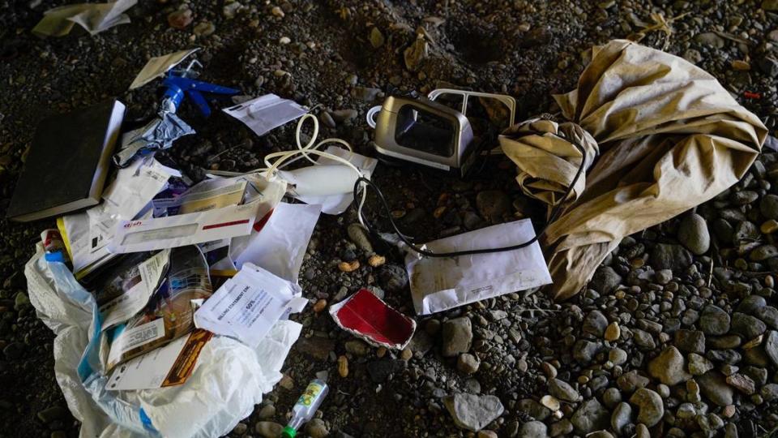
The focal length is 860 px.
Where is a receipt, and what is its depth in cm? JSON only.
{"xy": [250, 305], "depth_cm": 129.5}
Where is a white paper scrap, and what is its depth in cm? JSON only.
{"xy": [476, 268], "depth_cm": 139.1}
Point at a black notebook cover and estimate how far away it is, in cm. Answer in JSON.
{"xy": [67, 162], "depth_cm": 150.0}
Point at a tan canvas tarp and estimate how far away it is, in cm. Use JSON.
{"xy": [636, 152], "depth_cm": 140.6}
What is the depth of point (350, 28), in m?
1.737
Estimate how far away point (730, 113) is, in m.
1.368
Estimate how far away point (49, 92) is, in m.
1.724
